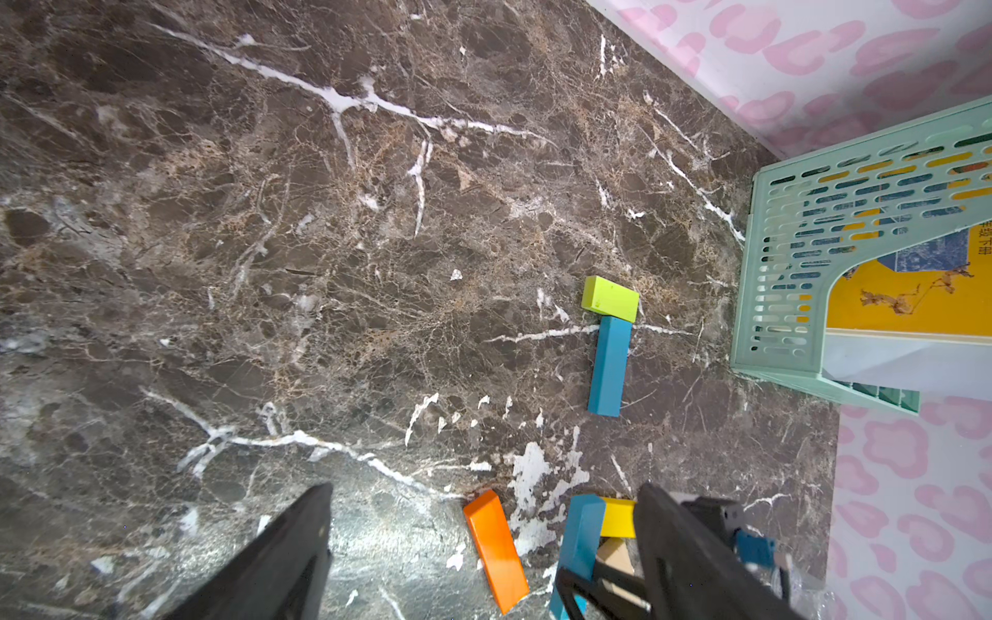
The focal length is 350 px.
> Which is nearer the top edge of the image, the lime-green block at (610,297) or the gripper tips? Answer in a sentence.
The lime-green block at (610,297) is closer to the top edge than the gripper tips.
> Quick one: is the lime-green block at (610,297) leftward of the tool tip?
No
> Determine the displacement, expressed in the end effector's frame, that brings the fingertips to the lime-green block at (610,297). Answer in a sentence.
Shift 12.3 centimeters to the right, 5.5 centimeters down and 24.5 centimeters forward.
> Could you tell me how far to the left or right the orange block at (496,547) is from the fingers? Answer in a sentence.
Compared with the fingertips, the orange block at (496,547) sits off to the side by 0.9 centimeters to the right.
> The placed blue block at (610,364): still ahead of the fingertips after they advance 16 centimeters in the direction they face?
Yes
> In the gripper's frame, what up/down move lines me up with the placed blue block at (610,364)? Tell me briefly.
Move 10.9 centimeters down.
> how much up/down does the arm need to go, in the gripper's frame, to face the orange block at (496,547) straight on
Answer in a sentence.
In the end effector's frame, the orange block at (496,547)'s up/down displacement from the approach line is 20.5 centimeters down.
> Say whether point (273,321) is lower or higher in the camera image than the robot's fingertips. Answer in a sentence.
In the camera image, point (273,321) appears higher than the robot's fingertips.
